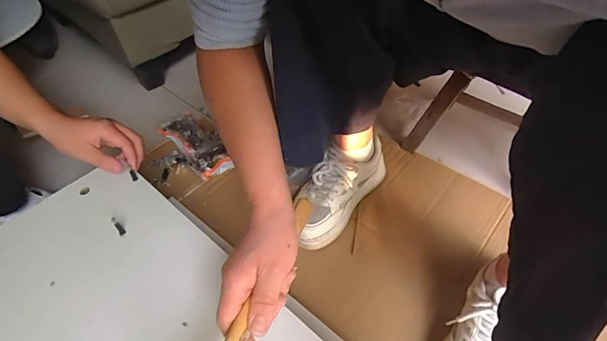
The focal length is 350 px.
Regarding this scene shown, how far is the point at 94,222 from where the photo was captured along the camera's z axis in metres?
0.516

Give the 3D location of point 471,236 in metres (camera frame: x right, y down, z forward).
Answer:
(0.292, 0.114, 0.614)

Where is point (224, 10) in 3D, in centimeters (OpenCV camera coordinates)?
(-7.4, -14.9, 32.9)

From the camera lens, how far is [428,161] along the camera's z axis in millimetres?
733

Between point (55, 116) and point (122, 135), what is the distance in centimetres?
11.2

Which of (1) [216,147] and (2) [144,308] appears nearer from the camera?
(2) [144,308]

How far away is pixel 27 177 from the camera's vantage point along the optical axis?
0.885m

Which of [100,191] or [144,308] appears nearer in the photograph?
[144,308]

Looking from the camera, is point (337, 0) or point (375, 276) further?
point (375, 276)

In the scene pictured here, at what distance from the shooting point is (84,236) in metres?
0.502

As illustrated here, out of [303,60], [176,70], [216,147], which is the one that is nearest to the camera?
[303,60]

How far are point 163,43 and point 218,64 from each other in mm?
601

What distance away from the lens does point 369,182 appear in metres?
0.657

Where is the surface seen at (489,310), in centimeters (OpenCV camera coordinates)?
(22.5, 17.0, 42.8)

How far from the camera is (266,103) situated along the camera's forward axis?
1.239ft

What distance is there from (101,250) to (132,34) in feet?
1.762

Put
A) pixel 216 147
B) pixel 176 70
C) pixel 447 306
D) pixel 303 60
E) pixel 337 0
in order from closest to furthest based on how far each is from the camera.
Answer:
pixel 337 0, pixel 303 60, pixel 447 306, pixel 216 147, pixel 176 70

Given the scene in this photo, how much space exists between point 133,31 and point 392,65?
2.194ft

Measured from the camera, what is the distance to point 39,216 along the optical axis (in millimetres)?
515

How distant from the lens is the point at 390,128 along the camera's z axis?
81.9cm

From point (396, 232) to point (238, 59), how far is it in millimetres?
404

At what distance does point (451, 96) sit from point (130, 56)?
2.373ft

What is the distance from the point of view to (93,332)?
0.422 meters
